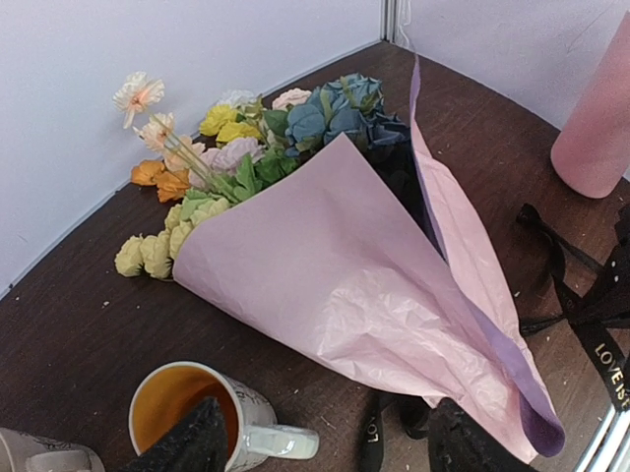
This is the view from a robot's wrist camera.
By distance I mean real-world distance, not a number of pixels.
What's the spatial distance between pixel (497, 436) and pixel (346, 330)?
16.4 centimeters
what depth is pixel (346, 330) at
26.4 centimeters
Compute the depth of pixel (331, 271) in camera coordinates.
28.1 centimeters
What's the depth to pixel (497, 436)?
22.4 centimeters
